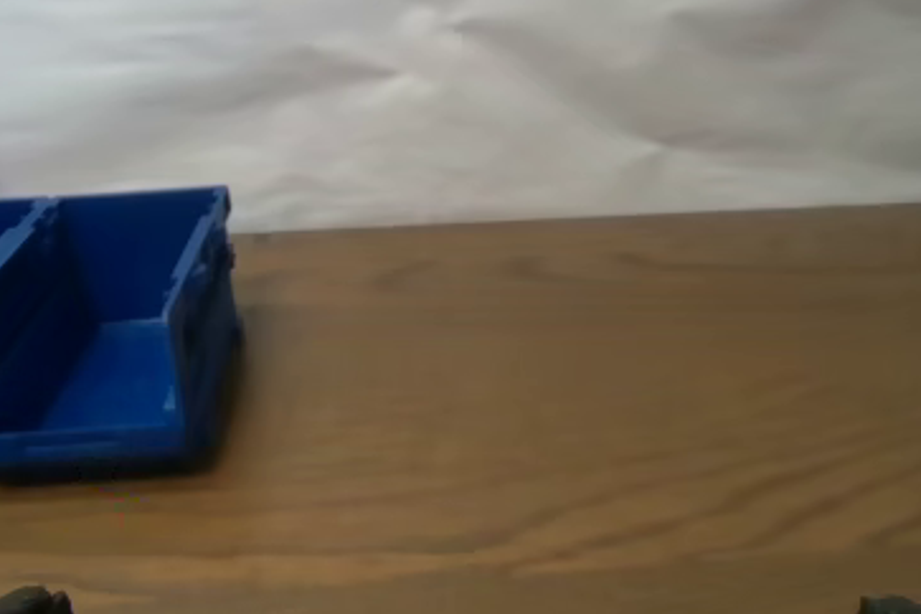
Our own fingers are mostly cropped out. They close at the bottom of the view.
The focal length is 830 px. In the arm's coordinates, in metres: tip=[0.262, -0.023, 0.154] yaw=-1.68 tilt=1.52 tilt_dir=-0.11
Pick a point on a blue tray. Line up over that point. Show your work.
Blue tray: at (82, 336)
Going straight down, the gripper lands: below the image
Offset right in the image ≈ -0.231 m
Offset up in the image ≈ 0.331 m
Image right, in the arm's axes = (cos(yaw), sin(yaw)) = (cos(-1.68), sin(-1.68)) = (-0.109, -0.994)
Image up, in the arm's axes = (-sin(yaw), cos(yaw)) = (0.994, -0.109)
Move = offset right * image right + offset up * image up = -0.231 * (-0.109, -0.994) + 0.331 * (0.994, -0.109) = (0.354, 0.194) m
New position = tip + move = (0.262, -0.023) + (0.354, 0.194) = (0.616, 0.171) m
Distance to move = sqrt(0.354^2 + 0.194^2) = 0.404 m
Lined up before moving (within 0.02 m)? 0.404 >= 0.02, so no
